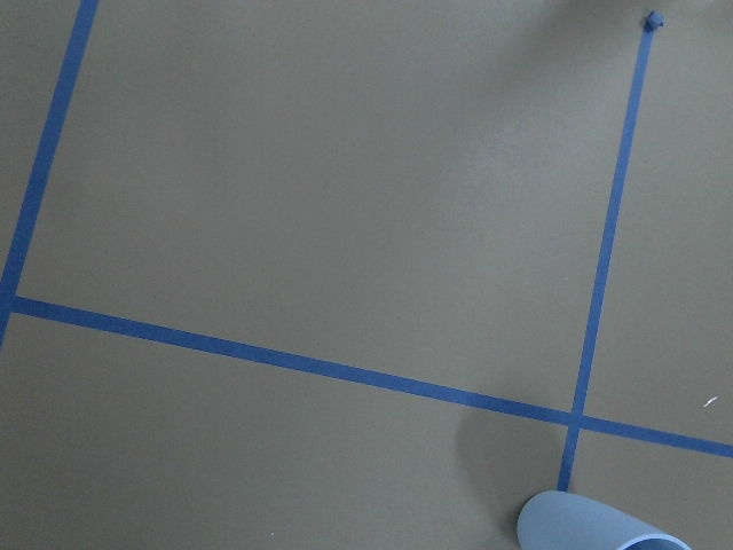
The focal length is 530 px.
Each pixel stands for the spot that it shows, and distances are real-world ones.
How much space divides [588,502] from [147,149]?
1.241ft

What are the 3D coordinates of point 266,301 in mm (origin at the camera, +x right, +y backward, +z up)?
(-68, -357, -16)

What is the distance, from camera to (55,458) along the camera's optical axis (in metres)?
0.326

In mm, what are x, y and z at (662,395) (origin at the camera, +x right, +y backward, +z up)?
(237, -427, -94)

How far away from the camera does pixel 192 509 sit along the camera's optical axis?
1.126 ft

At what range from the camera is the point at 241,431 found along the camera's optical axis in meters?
0.351

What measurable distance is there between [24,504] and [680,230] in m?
0.509

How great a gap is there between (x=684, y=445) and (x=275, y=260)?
0.358m

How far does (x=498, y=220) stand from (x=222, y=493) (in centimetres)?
27.0

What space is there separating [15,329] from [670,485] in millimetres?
488

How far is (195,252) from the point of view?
0.347 metres

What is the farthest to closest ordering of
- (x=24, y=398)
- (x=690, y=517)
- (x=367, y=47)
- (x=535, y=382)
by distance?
(x=690, y=517) > (x=535, y=382) > (x=367, y=47) > (x=24, y=398)

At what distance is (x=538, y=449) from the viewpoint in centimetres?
40.0

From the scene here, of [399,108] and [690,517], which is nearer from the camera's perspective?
[399,108]

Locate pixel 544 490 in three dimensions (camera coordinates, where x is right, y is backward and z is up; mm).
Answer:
(133, -400, -160)

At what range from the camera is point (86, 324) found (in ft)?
1.087

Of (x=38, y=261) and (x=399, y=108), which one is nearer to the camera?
(x=38, y=261)

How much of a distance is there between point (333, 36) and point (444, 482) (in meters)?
0.326

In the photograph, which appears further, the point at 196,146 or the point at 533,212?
the point at 533,212

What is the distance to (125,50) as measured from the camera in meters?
0.340

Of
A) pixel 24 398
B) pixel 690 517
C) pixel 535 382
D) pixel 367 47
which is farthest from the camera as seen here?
pixel 690 517

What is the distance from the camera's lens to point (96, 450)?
0.331m

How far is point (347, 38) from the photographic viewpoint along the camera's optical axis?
14.71 inches
